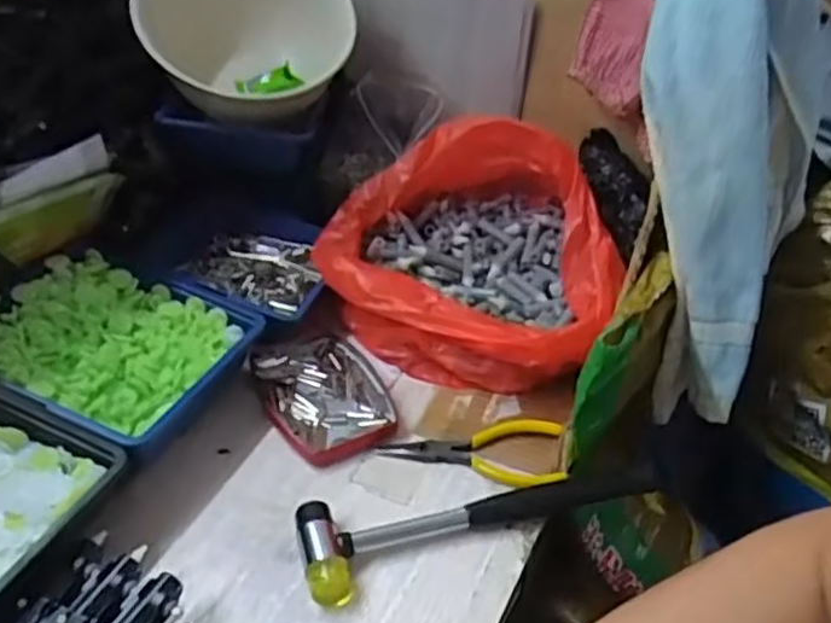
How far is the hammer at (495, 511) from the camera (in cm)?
49.6
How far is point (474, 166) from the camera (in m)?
0.567
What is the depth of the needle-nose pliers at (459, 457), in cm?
53.4
